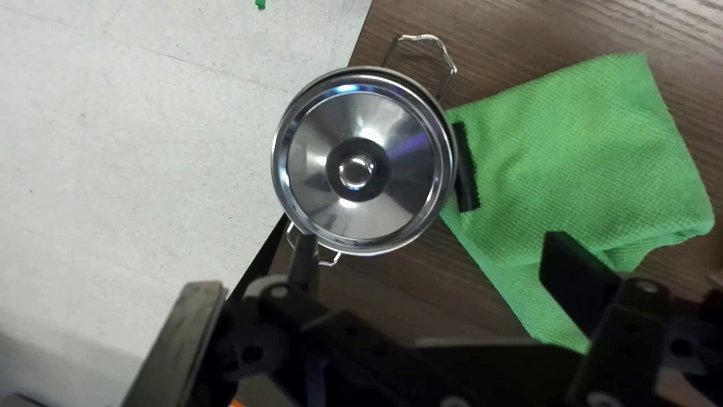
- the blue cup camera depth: no blue cup in view
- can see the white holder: no
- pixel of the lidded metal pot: column 362, row 159
